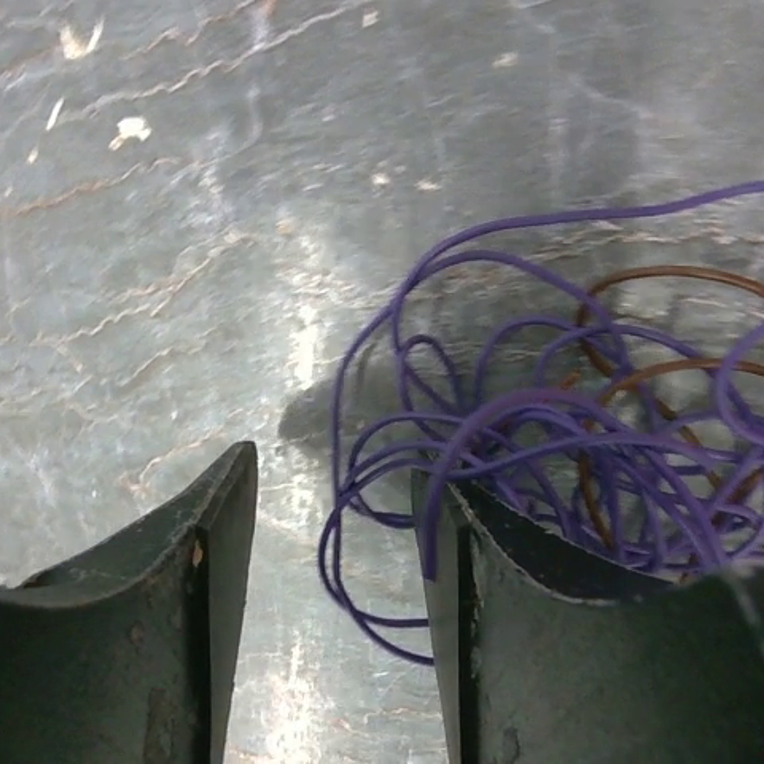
What distance lies between the purple coil @ (465,441) and the tips of the gripper? [centimetres]
Approx. 3.3 cm.
